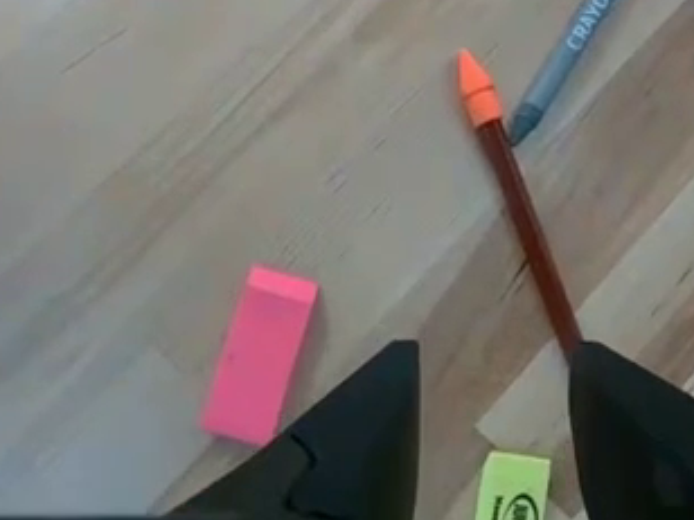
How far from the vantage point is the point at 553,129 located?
0.234m

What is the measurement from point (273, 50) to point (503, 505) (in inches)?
6.22

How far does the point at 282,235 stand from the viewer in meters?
0.227

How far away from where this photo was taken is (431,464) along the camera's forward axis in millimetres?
225

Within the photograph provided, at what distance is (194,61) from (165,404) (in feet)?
0.339

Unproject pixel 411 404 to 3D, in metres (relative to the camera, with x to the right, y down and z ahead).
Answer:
(0.008, 0.018, 0.089)

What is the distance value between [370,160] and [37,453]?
12.9cm

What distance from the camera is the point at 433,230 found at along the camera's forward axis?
23.0 cm

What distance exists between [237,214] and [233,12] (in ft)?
0.208

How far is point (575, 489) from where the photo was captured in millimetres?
227

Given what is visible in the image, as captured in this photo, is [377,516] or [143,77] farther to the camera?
[143,77]

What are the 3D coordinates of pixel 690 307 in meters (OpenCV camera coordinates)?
(0.115, 0.016, 0.232)

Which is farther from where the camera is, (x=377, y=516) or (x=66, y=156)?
(x=66, y=156)

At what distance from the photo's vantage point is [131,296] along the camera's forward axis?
224 mm

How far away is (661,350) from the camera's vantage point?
23.1 centimetres

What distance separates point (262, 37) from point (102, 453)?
0.133 metres

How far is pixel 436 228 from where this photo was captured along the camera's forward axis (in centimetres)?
23.0

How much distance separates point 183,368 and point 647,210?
0.156 meters

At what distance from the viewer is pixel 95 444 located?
22.1 cm

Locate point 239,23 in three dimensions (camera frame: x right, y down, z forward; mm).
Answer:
(-32, -73, 231)

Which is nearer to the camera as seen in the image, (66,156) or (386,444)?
(386,444)
